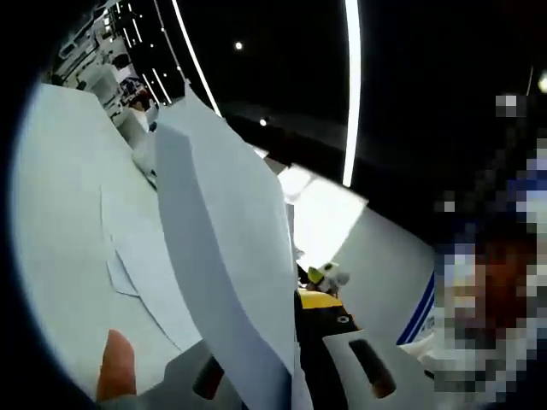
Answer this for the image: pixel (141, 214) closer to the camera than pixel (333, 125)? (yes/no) Yes
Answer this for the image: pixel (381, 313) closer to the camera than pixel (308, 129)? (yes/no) Yes
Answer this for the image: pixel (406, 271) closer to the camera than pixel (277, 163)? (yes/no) Yes
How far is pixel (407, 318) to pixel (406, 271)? 0.7 m
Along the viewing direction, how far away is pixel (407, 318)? 1.6 m
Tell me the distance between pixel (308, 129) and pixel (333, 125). 0.5 m
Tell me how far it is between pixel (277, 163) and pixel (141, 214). 3.7 m
